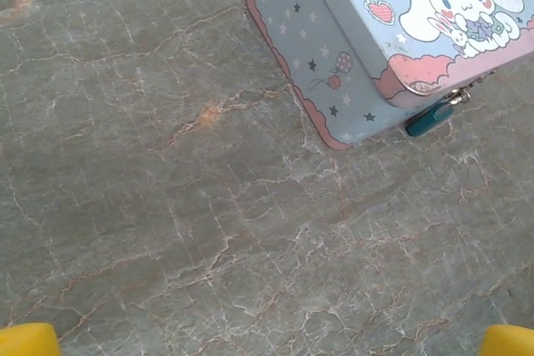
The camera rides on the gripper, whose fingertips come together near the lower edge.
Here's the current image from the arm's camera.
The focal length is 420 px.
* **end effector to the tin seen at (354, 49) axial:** 16.2 centimetres
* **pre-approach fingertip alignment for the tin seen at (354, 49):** right 4.4 centimetres, up 4.1 centimetres
